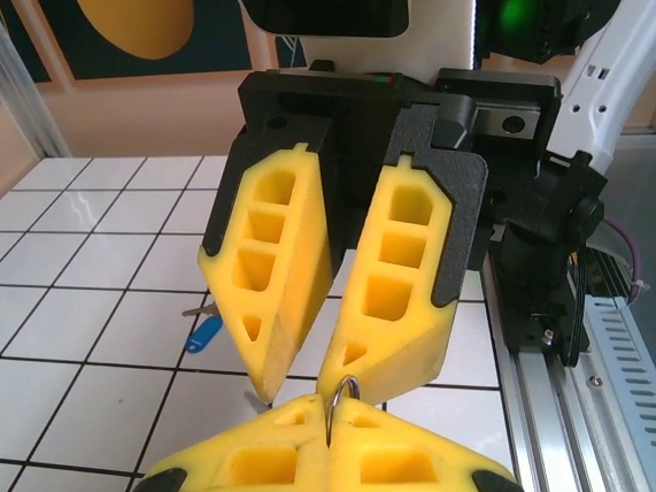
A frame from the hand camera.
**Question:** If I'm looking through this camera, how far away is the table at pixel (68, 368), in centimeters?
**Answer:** That's 44.4cm.

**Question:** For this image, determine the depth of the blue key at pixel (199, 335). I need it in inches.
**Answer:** The blue key at pixel (199, 335) sits about 18.2in away.

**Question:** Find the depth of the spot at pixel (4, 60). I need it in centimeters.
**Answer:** It's about 71.6cm away.

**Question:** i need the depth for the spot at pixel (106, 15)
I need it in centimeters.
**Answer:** Maybe 67.4cm.

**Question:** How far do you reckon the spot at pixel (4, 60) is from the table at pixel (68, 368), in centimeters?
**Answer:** Best guess: 56.4cm.

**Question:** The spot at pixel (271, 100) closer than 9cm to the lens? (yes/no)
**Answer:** no

